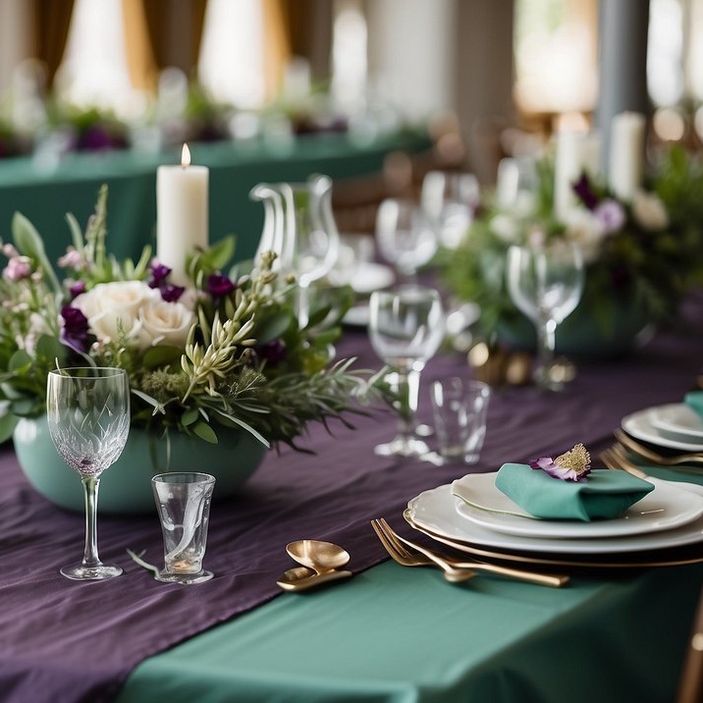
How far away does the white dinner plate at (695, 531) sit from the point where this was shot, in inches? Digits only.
67.4
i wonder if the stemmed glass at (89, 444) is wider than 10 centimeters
No.
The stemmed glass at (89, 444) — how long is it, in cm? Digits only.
16.6
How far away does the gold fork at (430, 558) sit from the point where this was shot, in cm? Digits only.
172.0
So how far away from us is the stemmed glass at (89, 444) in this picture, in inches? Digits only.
66.1
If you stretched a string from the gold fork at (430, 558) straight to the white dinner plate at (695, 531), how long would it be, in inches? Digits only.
8.4
